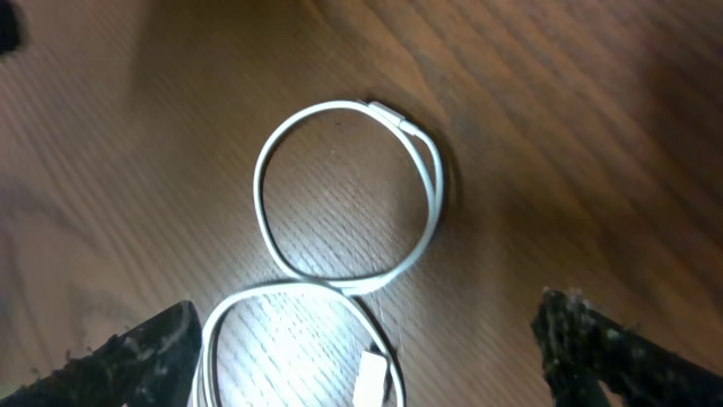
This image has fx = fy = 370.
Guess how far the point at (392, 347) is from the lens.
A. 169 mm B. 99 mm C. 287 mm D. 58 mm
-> A.
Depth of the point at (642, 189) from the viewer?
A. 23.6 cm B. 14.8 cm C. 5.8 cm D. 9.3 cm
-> B.
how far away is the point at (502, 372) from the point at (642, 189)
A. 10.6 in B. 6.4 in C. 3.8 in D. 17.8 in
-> C.
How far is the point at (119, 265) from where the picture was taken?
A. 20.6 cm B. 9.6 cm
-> A.
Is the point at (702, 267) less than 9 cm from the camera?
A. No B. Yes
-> A.
